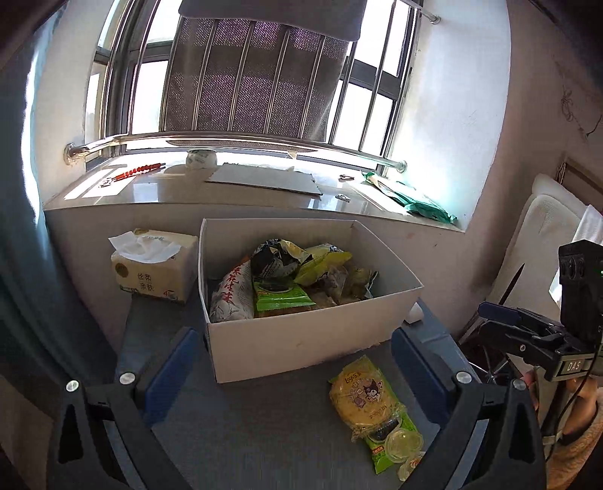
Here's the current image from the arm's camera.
the green bag located at [418, 202]/point [365, 435] farther from lens = The green bag located at [418, 202].
measured depth of point [190, 304] = 338 millimeters.
depth of point [139, 167] = 487 millimeters.
point-to-point distance the green bag located at [418, 202]–point [271, 347] = 601 millimeters.
measured depth of point [271, 347] = 228 millimeters.
point [310, 304] / point [488, 200] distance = 728 millimeters.
lens-to-point [288, 454] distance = 187 millimeters.
